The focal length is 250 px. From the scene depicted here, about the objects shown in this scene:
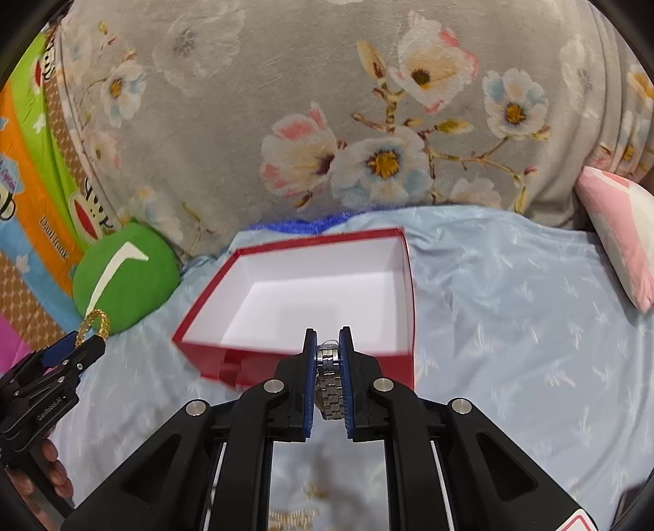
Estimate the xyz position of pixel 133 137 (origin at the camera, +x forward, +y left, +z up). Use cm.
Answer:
(39.7, 46.1, 32.5)

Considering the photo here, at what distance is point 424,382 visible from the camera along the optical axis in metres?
0.272

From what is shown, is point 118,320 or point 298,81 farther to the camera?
point 118,320

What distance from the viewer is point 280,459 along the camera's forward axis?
23.0cm

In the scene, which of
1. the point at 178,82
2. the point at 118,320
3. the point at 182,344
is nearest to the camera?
the point at 182,344

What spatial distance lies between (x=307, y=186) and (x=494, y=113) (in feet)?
1.401

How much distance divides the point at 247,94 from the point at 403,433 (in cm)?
51.3

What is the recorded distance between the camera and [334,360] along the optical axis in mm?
108

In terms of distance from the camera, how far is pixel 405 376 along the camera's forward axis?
240 mm

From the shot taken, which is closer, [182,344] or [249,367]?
[249,367]

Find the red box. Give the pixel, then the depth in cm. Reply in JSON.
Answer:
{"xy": [265, 366], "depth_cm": 26.4}

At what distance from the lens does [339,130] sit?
16.61 inches

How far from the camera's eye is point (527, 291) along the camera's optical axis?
32.7 centimetres

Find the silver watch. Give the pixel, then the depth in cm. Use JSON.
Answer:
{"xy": [328, 384], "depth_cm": 10.6}

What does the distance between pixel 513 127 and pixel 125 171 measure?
35.75 inches

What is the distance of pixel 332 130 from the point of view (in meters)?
0.421

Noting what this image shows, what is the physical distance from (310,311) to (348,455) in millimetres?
249

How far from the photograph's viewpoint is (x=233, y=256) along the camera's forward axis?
18.61 inches

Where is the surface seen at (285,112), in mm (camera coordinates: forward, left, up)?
(394, 80, 300)
